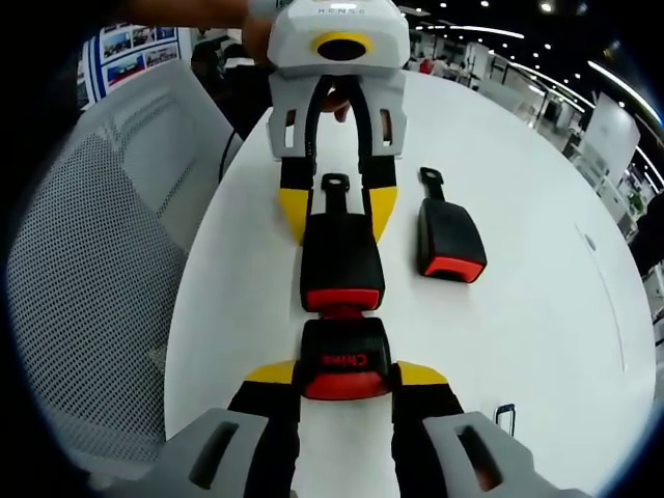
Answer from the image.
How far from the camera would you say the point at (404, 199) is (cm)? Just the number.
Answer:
22
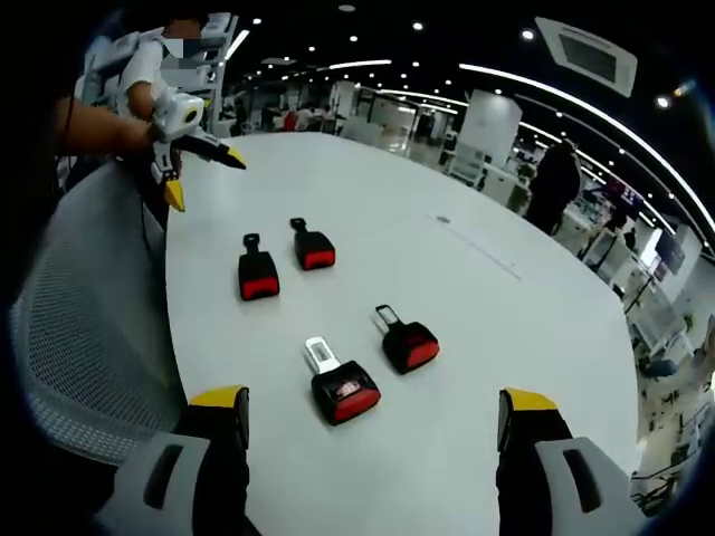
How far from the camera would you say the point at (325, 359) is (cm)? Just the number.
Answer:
24
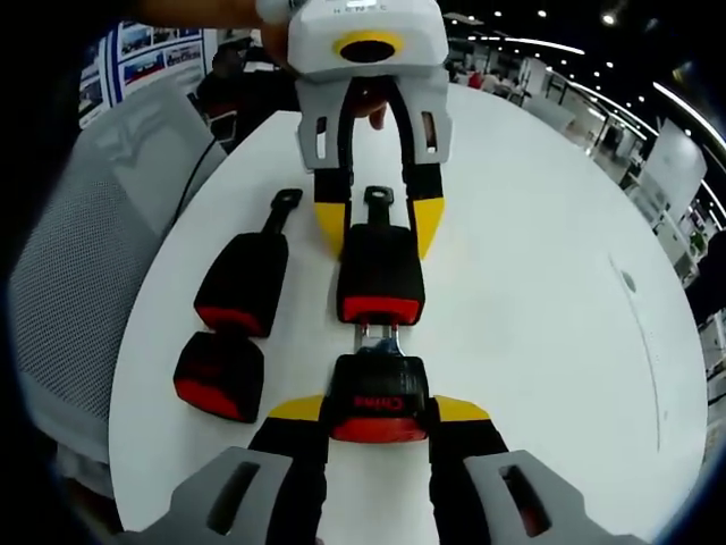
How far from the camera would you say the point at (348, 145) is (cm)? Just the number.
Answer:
14
